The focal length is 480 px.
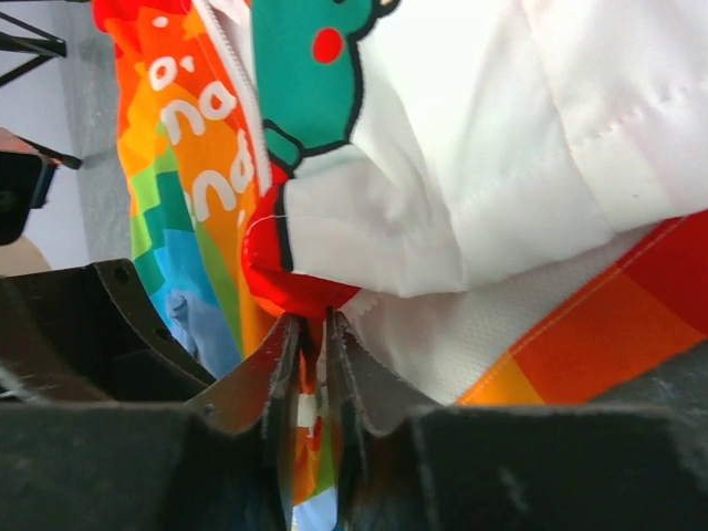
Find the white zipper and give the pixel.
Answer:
(245, 100)

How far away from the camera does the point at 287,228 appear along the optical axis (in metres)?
0.131

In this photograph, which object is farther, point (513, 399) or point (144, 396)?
point (144, 396)

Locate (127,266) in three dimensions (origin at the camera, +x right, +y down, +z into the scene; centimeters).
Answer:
(-10.2, 0.0, 20.8)

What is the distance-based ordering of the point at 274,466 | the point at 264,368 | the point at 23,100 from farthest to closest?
the point at 23,100, the point at 264,368, the point at 274,466

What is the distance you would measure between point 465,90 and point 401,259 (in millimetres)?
46

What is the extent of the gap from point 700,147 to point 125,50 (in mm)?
313

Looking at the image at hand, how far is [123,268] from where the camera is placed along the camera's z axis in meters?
0.204

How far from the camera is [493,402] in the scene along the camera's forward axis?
0.141 m

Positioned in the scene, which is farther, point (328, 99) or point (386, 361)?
point (386, 361)

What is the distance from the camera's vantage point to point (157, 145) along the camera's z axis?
0.941 ft

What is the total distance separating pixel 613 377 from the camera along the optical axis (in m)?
0.114

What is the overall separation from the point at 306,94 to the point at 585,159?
0.083m

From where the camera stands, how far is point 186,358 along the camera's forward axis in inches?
7.40

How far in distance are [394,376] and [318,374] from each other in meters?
0.043

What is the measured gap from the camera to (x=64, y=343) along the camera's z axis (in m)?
0.174

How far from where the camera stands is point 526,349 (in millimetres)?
131

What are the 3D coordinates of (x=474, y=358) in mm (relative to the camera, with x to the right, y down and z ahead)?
(36, 28, 146)
